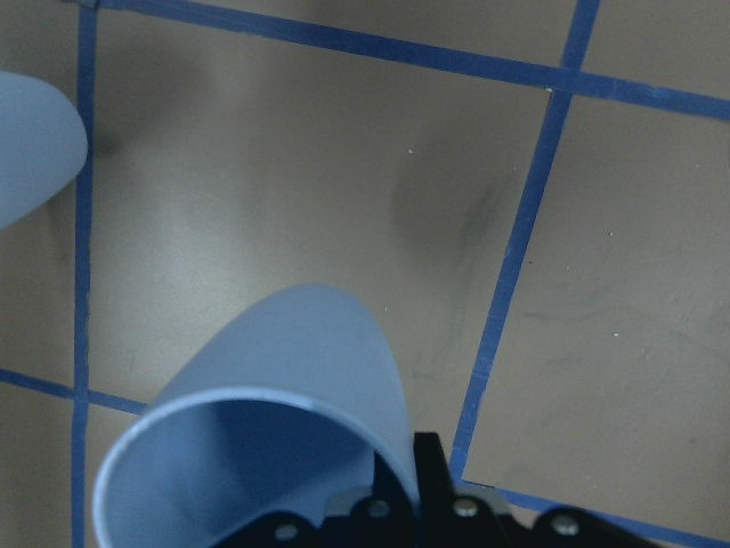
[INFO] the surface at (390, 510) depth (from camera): 11.3 centimeters
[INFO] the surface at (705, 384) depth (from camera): 28.6 centimeters
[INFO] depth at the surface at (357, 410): 12.7 centimeters
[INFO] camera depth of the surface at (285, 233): 29.3 centimeters
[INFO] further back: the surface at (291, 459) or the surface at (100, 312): the surface at (100, 312)
